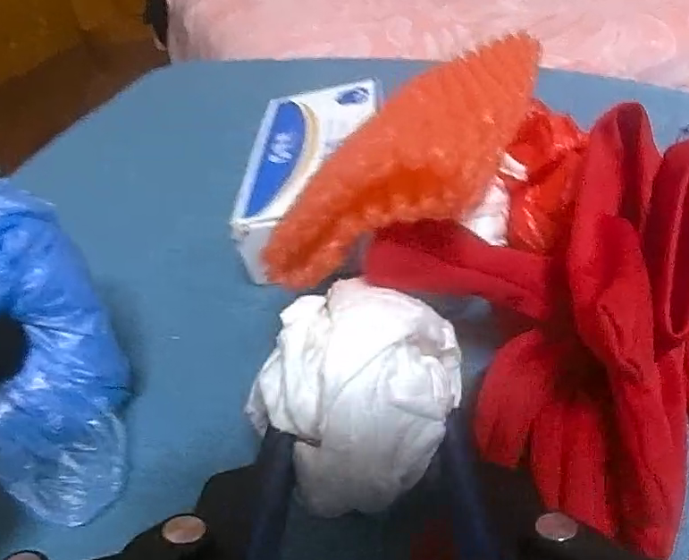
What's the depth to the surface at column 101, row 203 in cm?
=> 29.2 centimetres
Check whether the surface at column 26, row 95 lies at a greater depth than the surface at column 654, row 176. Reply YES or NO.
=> YES
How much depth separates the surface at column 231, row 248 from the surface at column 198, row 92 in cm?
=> 14.8 centimetres
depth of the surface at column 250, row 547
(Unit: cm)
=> 7.7 centimetres
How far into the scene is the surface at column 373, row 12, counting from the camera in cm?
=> 56.5 centimetres
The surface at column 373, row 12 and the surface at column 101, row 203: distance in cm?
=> 41.1 centimetres
